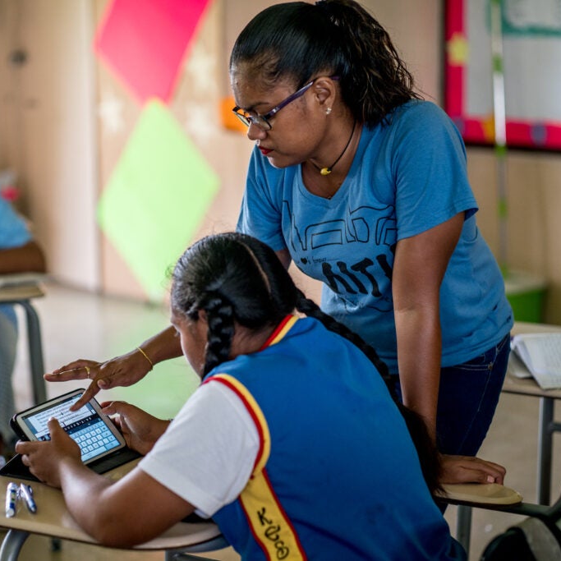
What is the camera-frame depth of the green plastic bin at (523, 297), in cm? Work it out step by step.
Opposite edges: (525, 272), (525, 322)
Actual size across the line of sight ≈ 20.0 cm
Size in pixels = 322 - 272 = 50 px
Focal length ≈ 1040 px
Distance = focal length * actual size / size in pixels = 1040 * 20.0 / 50 = 416.0 cm
